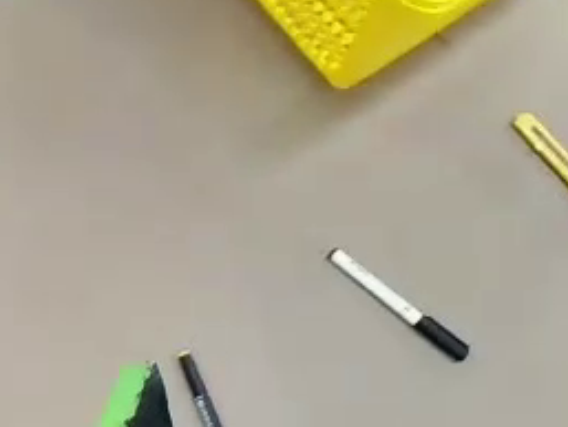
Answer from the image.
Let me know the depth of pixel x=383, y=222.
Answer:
~660 mm
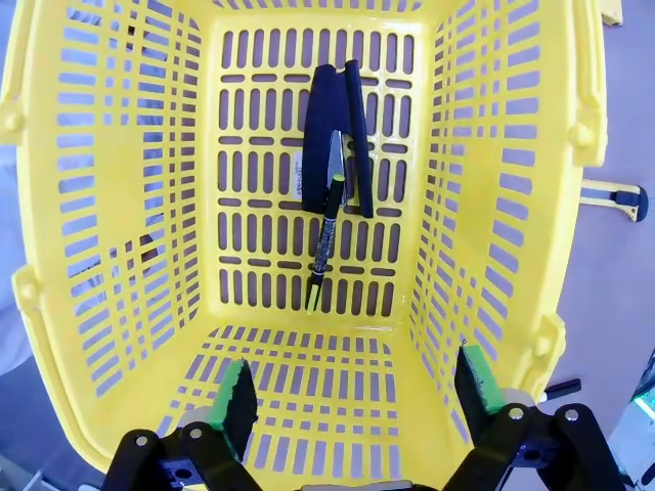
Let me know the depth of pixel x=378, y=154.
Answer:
~293 mm
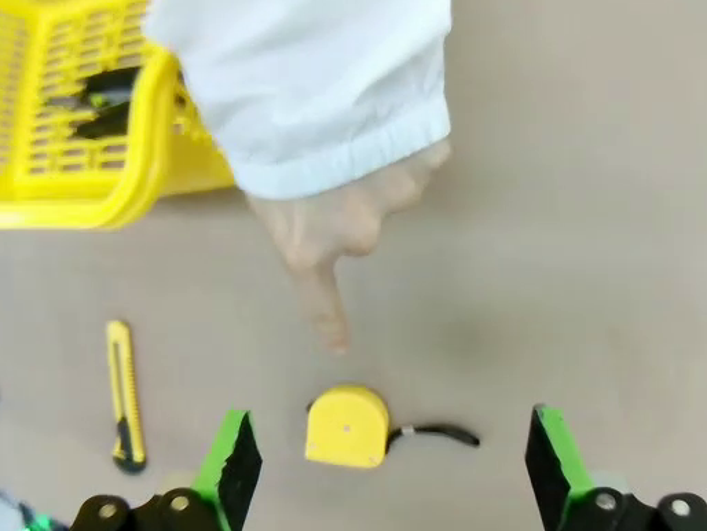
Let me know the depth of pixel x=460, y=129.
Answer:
~339 mm
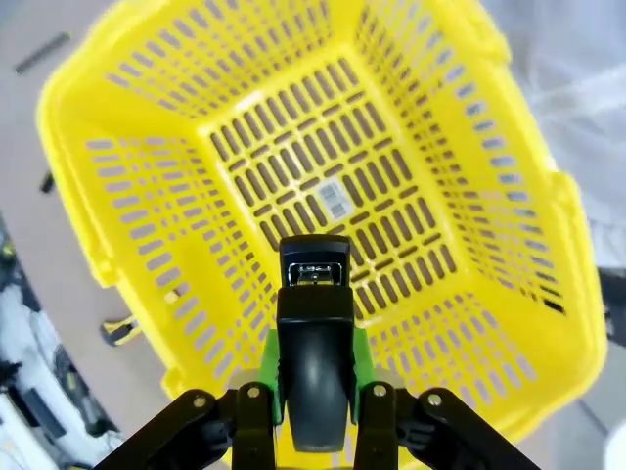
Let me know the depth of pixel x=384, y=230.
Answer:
~351 mm
